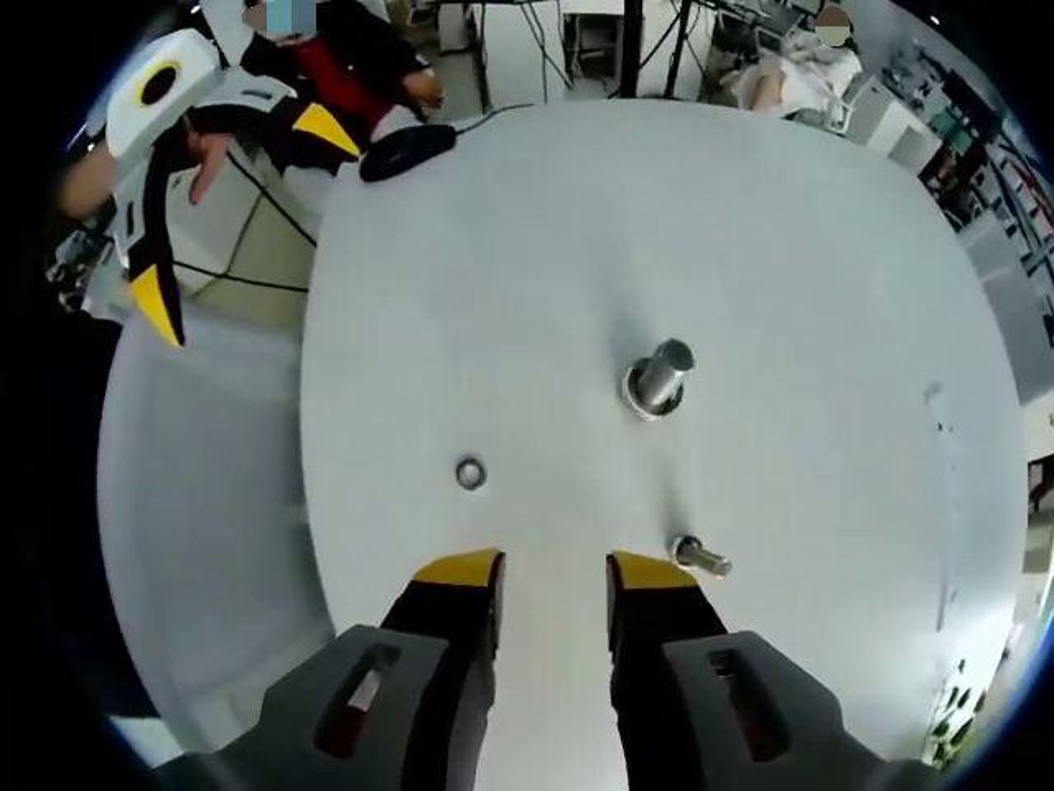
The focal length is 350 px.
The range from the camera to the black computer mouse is 0.274m.
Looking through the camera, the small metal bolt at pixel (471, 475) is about 0.208m away.
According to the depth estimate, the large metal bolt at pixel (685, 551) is 0.172m from the camera.
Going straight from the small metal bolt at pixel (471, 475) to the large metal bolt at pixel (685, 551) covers 0.134m.
